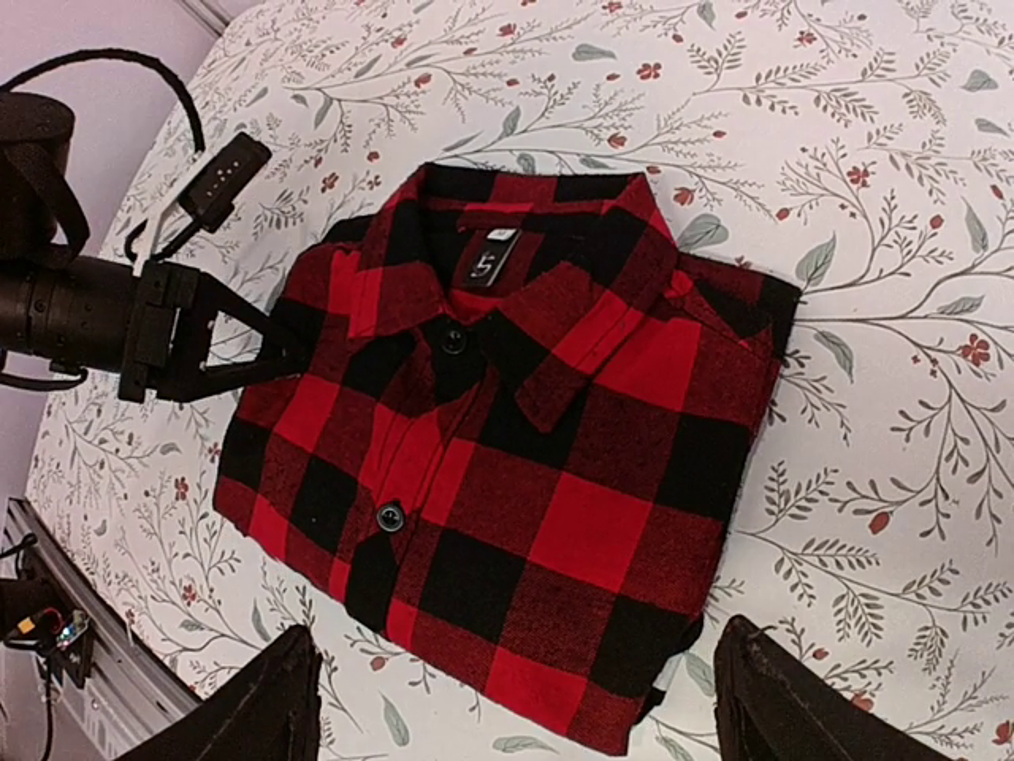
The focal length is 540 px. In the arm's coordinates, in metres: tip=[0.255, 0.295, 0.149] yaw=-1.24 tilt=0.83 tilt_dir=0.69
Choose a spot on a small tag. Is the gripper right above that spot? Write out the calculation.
Small tag: at (501, 241)
Going straight down, the gripper lands at: (621, 600)
Gap right in the picture ≈ -0.049 m
Gap up in the picture ≈ 0.170 m
Picture right, in the arm's axes = (cos(yaw), sin(yaw)) = (cos(-1.24), sin(-1.24)) = (0.325, -0.946)
Picture up, in the arm's axes = (-sin(yaw), cos(yaw)) = (0.946, 0.325)
Move = gap right × picture right + gap up × picture up = -0.049 × (0.325, -0.946) + 0.170 × (0.946, 0.325) = (0.145, 0.102) m
Goal = tip + move = (0.255, 0.295) + (0.145, 0.102) = (0.400, 0.397) m
Length of the move = √(0.145² + 0.102²) = 0.177 m
Lined up (within 0.02 m)? 0.177 ≥ 0.02, so no
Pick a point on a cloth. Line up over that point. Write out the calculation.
Cloth: at (780, 714)
Going straight down, the gripper lands at: (621, 600)
Gap right in the picture ≈ 0.047 m
Gap up in the picture ≈ -0.010 m
Picture right, in the arm's axes = (cos(yaw), sin(yaw)) = (cos(-1.24), sin(-1.24)) = (0.325, -0.946)
Picture up, in the arm's axes = (-sin(yaw), cos(yaw)) = (0.946, 0.325)
Move = gap right × picture right + gap up × picture up = 0.047 × (0.325, -0.946) + (-0.010) × (0.946, 0.325) = (0.006, -0.048) m
Goal = tip + move = (0.255, 0.295) + (0.006, -0.048) = (0.261, 0.247) m
Length of the move = √(0.006² + (-0.048)²) = 0.048 m
Lined up before the move (within 0.02 m)? 0.048 ≥ 0.02, so no
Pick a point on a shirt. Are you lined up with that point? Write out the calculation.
Shirt: at (501, 460)
Going straight down, the gripper lands at: (621, 600)
Gap right in the picture ≈ -0.047 m
Gap up in the picture ≈ 0.058 m
Picture right, in the arm's axes = (cos(yaw), sin(yaw)) = (cos(-1.24), sin(-1.24)) = (0.325, -0.946)
Picture up, in the arm's axes = (-sin(yaw), cos(yaw)) = (0.946, 0.325)
Move = gap right × picture right + gap up × picture up = -0.047 × (0.325, -0.946) + 0.058 × (0.946, 0.325) = (0.040, 0.063) m
Goal = tip + move = (0.255, 0.295) + (0.040, 0.063) = (0.295, 0.358) m
Length of the move = √(0.040² + 0.063²) = 0.075 m
Lined up (within 0.02 m)? 0.075 ≥ 0.02, so no
